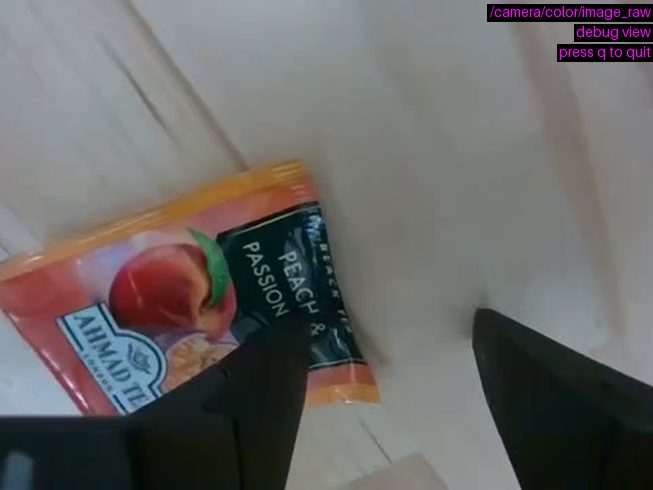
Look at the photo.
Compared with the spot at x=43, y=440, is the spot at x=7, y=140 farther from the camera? Yes.
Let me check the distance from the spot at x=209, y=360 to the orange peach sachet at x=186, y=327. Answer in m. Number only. 0.010
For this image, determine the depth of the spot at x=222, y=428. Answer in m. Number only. 0.056
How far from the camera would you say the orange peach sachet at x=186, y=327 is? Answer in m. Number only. 0.106
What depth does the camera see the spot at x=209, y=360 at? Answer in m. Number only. 0.108
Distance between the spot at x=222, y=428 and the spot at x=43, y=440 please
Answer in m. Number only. 0.022
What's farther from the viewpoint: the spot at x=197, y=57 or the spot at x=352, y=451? spot at x=352, y=451
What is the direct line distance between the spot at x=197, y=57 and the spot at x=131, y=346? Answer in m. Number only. 0.068
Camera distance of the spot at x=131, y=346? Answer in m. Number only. 0.108
